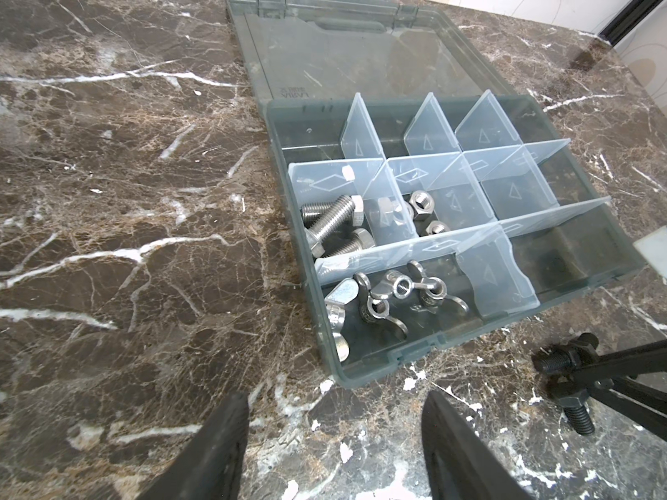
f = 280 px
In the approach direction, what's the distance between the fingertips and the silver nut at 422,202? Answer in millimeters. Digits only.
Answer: 197
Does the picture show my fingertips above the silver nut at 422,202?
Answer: no
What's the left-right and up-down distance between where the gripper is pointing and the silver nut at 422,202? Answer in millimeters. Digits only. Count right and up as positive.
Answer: 85, 3
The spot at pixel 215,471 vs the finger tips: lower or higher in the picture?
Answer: lower
